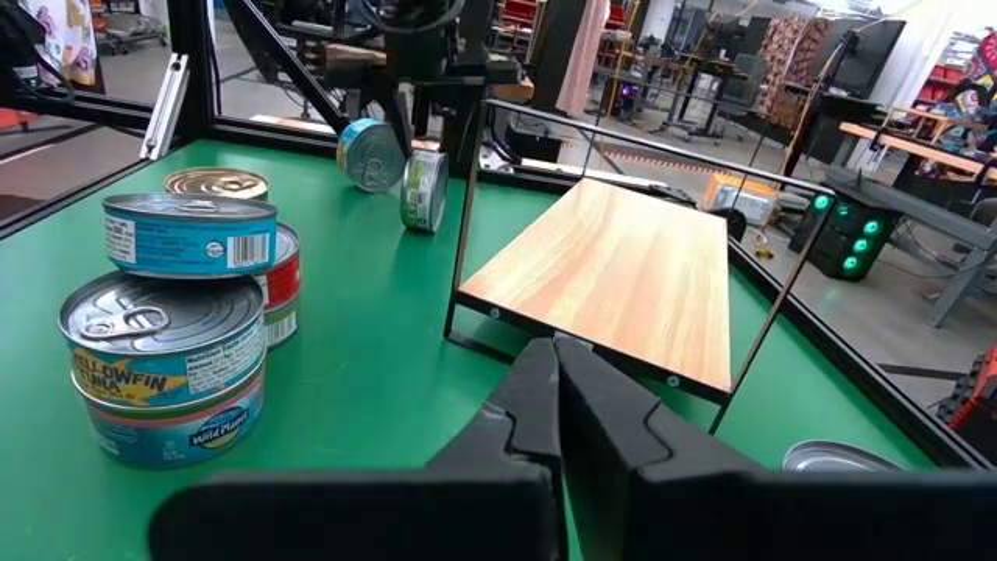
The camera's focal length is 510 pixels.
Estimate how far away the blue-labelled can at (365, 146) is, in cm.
63.0
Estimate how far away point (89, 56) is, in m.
3.392
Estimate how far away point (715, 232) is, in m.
0.594
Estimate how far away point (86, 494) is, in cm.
22.8
